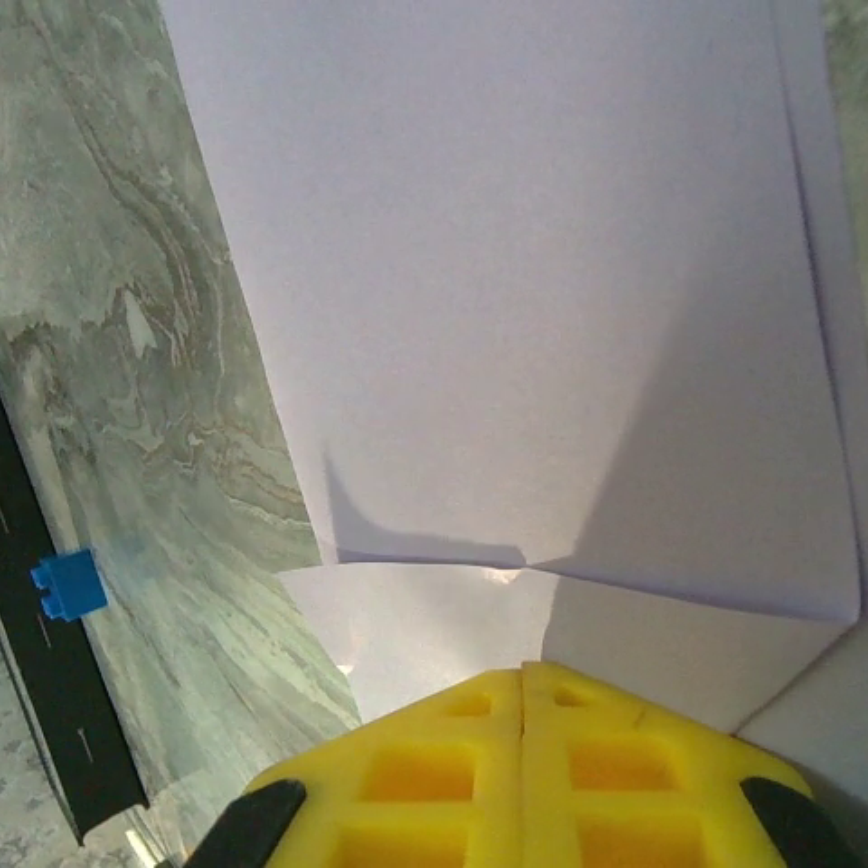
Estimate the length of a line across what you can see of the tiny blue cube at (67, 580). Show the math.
True size ≈ 3.4 cm
Endpoints: (59, 555), (80, 618)
Apparent size = √((80 − 59)² + (618 − 555)²) = 66 px
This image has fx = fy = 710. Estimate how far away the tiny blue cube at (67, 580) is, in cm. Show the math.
Distance from the camera = focal length × true size / apparent size = 710 × 3.4 / 66 = 36.6 cm
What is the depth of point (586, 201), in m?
0.067
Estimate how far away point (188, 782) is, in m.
0.332
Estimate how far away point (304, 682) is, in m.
0.166
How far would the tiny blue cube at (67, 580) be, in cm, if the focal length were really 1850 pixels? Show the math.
Distance from the camera = focal length × true size / apparent size = 1850 × 3.4 / 66 = 95.3 cm
